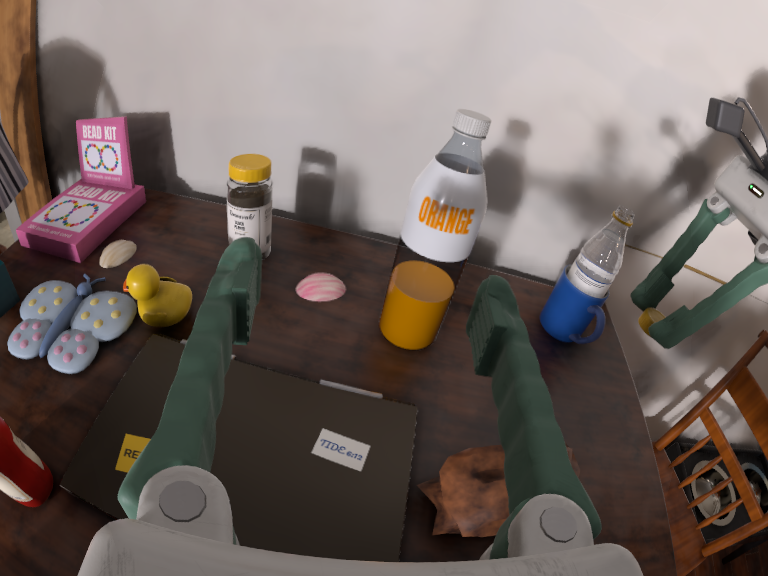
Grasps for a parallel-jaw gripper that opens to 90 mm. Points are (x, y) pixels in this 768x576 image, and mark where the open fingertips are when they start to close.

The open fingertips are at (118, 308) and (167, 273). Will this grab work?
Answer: Yes

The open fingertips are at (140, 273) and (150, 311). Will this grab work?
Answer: Yes

